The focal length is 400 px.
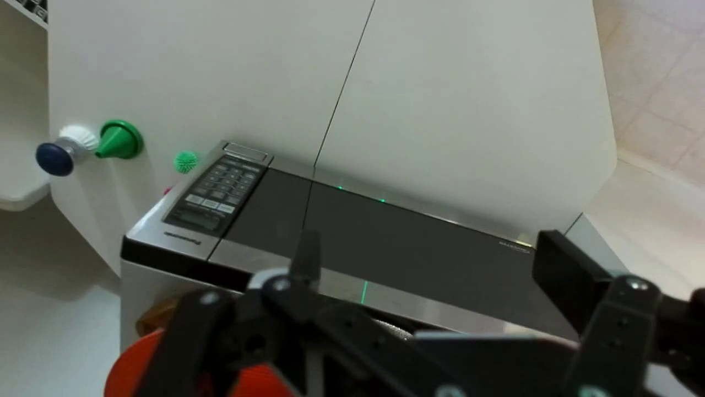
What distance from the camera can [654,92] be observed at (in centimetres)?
128.4

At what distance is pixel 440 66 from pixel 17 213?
1.035m

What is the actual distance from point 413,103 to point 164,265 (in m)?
0.408

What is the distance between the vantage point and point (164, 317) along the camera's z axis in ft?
1.378

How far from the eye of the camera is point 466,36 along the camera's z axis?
0.561 m

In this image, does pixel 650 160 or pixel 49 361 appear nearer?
pixel 49 361

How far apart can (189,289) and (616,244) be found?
604mm

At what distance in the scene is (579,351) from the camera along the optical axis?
81 mm

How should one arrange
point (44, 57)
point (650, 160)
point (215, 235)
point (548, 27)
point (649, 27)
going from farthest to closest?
point (650, 160)
point (649, 27)
point (44, 57)
point (548, 27)
point (215, 235)

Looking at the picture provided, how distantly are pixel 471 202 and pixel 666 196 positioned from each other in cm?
80.3

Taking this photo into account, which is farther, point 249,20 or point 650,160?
point 650,160

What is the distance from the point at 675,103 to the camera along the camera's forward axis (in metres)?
1.291

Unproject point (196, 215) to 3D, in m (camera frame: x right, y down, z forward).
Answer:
(-0.183, 0.019, 0.470)

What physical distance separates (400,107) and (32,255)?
2.893 ft

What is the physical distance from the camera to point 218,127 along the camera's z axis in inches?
26.15

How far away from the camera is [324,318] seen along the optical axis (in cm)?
9.3

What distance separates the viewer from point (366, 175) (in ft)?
2.236

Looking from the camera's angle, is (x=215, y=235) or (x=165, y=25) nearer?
(x=215, y=235)

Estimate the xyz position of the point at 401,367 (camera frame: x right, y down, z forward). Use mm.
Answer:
(9, 32, 76)

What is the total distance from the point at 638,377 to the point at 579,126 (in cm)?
62.5

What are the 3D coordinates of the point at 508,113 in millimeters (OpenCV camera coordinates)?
(234, -130, 611)

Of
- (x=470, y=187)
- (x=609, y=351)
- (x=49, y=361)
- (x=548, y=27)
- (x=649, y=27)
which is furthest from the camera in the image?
(x=649, y=27)

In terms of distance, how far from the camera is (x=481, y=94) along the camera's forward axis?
599 millimetres
